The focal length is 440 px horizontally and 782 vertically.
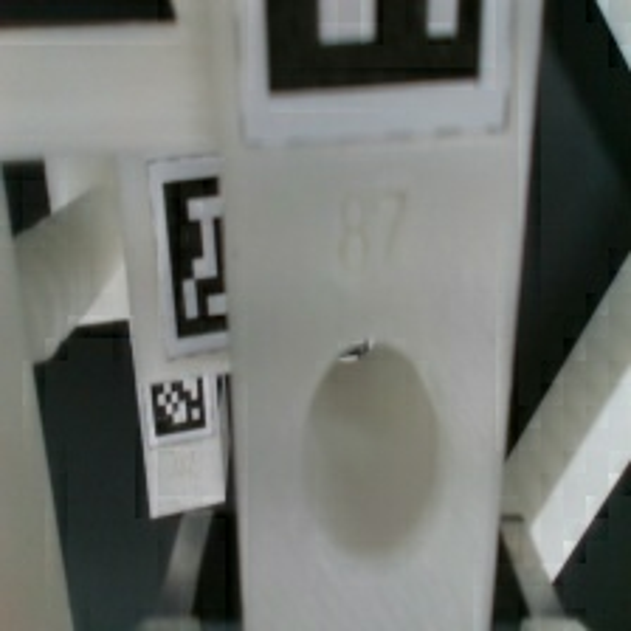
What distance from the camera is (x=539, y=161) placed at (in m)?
0.20

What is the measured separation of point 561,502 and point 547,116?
0.09 metres

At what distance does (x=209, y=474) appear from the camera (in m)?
0.18

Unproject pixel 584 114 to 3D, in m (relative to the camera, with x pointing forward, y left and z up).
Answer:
(0.195, -0.116, 0.048)

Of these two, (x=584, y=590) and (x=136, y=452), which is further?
(x=584, y=590)

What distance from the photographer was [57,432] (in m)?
0.21

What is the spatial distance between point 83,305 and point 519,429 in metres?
0.20

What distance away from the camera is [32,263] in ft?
0.27

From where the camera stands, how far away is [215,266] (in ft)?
0.32

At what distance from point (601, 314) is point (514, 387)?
4.2 centimetres

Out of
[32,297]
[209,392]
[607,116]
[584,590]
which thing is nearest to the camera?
[32,297]

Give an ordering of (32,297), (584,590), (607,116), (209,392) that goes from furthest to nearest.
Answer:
(584,590)
(607,116)
(209,392)
(32,297)

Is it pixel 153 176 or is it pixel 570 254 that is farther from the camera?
pixel 570 254

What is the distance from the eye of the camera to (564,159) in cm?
19.8

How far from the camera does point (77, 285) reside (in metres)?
0.10

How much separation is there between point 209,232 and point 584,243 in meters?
0.18

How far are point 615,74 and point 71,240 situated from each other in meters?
0.21

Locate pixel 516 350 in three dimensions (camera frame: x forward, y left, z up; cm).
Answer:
(21.1, -9.3, -1.1)

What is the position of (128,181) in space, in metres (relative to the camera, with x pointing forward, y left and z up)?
(0.093, 0.040, 0.015)

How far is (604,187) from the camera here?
0.659ft

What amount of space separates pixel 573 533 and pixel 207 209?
0.18 metres

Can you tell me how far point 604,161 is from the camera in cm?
19.9

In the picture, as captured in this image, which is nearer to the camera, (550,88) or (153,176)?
(153,176)
